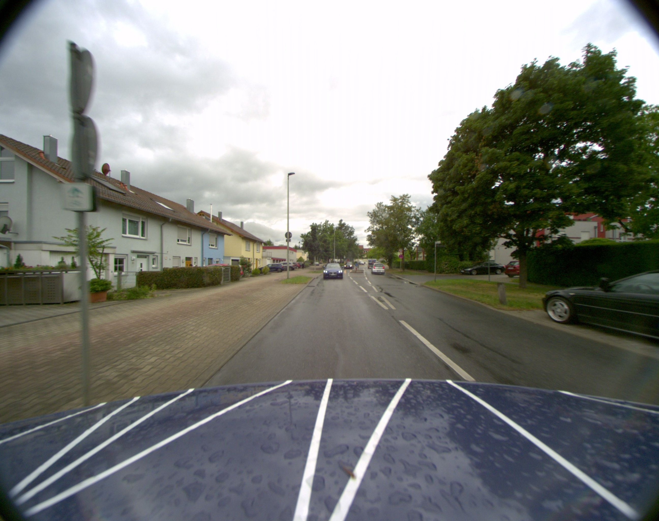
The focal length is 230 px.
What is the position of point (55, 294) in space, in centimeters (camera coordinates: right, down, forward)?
(-993, 112, 834)

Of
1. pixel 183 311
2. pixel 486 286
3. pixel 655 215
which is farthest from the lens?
pixel 655 215

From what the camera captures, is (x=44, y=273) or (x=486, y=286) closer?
(x=44, y=273)

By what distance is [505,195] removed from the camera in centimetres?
925

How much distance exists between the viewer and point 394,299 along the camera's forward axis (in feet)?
31.8

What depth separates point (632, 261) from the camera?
10.1m

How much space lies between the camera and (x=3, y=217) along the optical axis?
12897mm

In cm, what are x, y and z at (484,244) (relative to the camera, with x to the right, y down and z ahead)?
(824, -99, 1243)

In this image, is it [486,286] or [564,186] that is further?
[486,286]

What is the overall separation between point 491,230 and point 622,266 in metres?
5.23

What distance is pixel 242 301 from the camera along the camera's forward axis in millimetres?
9442

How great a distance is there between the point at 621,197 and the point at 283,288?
52.1ft

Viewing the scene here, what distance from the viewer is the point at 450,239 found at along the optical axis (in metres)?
13.4

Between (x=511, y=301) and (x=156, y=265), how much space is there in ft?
70.3

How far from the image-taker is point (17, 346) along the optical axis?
4.41 meters

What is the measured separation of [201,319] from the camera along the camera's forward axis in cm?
651

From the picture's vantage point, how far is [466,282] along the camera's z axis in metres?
16.1

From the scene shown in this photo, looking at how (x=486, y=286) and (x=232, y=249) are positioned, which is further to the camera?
(x=232, y=249)

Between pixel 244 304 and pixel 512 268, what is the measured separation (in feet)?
73.9

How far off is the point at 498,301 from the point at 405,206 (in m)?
25.8

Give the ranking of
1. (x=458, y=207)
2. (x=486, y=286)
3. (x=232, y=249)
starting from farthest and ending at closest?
1. (x=232, y=249)
2. (x=486, y=286)
3. (x=458, y=207)

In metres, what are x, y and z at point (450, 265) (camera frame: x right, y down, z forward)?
(14.25, 0.25, 27.50)

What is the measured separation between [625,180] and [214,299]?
16.6 meters
